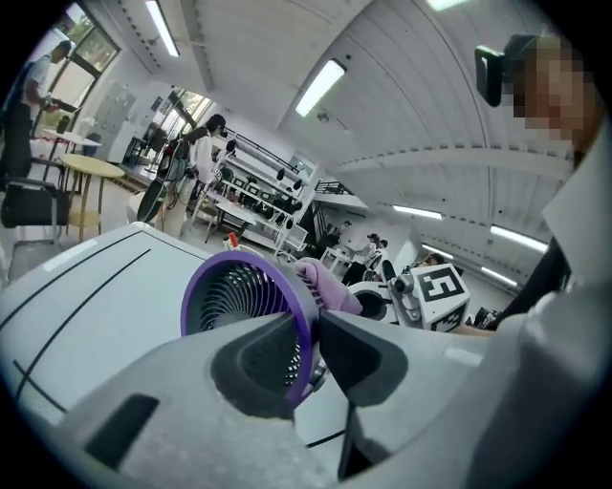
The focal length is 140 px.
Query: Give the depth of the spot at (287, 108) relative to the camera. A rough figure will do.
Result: 2.1m.
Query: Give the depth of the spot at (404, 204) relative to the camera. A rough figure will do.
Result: 3.7m.
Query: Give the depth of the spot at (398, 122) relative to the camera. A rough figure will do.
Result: 1.5m.
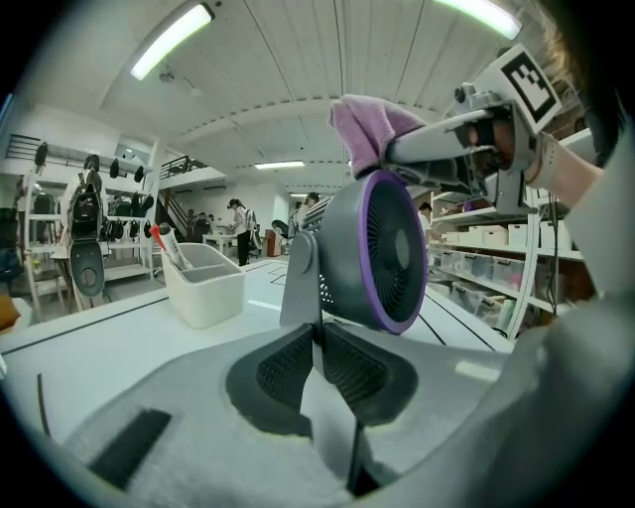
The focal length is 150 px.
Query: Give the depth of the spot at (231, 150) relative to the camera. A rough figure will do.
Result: 3.1m.
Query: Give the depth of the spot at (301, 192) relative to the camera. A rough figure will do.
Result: 5.3m.
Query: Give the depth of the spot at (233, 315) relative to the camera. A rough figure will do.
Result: 0.2m.
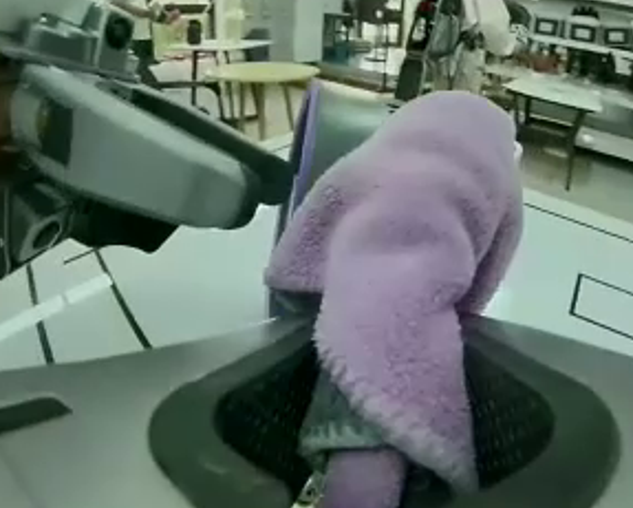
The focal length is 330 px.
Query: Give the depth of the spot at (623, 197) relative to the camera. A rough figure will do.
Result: 1.8m.
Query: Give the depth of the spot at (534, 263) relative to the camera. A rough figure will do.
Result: 0.3m.
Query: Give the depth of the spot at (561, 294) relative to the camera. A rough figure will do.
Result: 0.3m.
